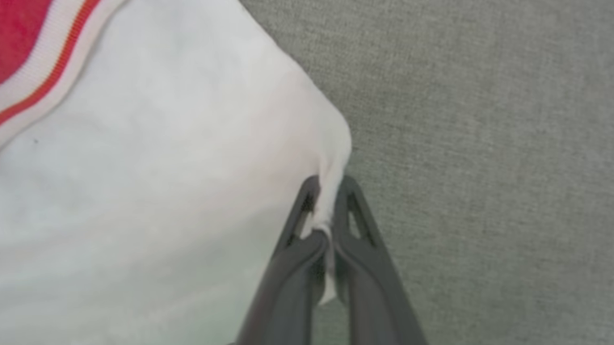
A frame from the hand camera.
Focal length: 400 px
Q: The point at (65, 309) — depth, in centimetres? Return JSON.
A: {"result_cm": 12.9}
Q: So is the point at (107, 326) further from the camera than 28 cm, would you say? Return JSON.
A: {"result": false}
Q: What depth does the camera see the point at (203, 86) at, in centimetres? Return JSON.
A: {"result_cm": 13.5}
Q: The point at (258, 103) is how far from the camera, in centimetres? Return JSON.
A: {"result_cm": 13.5}
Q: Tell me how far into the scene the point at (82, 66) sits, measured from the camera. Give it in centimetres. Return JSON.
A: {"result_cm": 12.9}
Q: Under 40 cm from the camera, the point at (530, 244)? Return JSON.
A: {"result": true}
